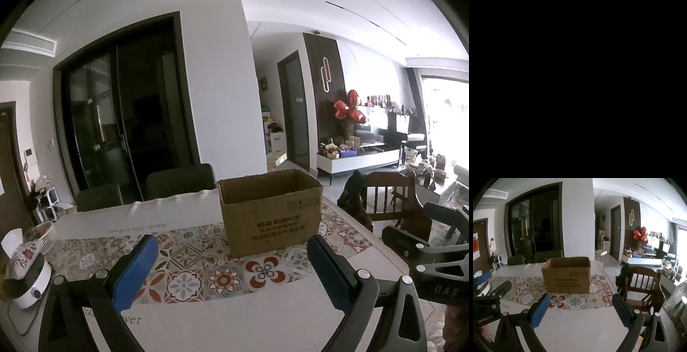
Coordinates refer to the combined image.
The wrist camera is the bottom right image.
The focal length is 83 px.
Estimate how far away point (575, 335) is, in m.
0.22
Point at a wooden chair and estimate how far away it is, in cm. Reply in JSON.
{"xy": [644, 290], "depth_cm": 53.0}
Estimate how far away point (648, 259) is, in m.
2.06
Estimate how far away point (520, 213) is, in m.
1.16
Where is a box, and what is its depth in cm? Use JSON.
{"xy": [566, 276], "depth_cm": 36.9}
